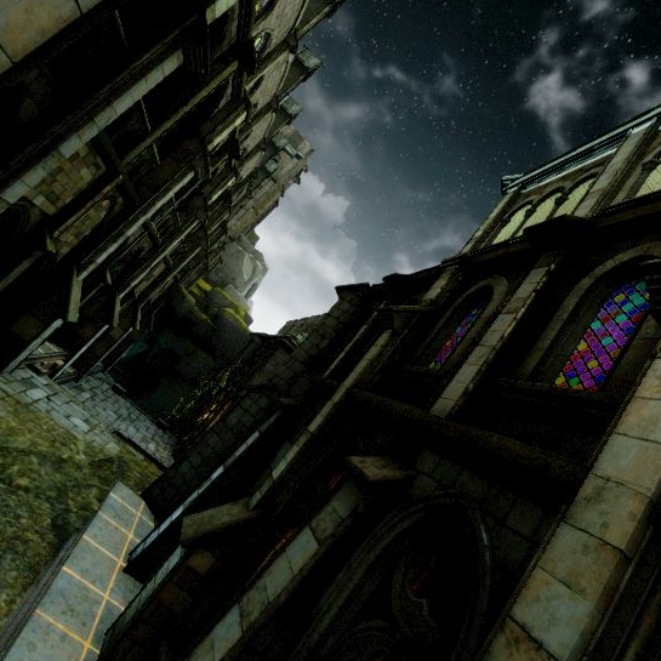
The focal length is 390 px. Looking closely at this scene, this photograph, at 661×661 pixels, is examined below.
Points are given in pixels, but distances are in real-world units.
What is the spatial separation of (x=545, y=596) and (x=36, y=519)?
9.17 m

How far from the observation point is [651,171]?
773 cm

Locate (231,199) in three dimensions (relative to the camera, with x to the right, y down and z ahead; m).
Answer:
(-5.96, -7.83, 22.35)

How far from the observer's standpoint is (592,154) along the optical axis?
392 inches

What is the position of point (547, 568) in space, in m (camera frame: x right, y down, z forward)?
(1.31, 1.43, 2.51)

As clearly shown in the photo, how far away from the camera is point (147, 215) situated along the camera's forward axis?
12925mm

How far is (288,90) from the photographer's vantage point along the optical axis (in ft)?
88.4

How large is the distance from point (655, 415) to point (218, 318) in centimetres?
3612

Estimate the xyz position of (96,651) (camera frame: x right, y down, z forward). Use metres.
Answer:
(-3.55, 4.82, 5.99)

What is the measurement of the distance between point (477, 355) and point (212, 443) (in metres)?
8.61

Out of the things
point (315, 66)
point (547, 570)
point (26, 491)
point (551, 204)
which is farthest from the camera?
point (315, 66)

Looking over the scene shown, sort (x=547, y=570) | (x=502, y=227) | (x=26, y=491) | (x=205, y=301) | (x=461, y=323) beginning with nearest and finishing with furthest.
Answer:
(x=547, y=570) → (x=461, y=323) → (x=26, y=491) → (x=502, y=227) → (x=205, y=301)

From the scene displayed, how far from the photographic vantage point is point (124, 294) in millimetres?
18283

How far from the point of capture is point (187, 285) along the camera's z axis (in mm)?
35481

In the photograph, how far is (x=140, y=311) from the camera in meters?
23.8

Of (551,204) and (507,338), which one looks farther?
(551,204)

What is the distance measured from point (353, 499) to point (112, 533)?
7.12 metres

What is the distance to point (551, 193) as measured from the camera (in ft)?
34.3

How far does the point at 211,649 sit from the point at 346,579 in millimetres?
1578

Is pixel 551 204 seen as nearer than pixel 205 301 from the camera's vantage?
Yes

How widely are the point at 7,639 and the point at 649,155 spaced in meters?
13.6

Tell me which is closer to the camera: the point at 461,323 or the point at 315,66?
the point at 461,323

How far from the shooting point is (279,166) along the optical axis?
44.7 meters
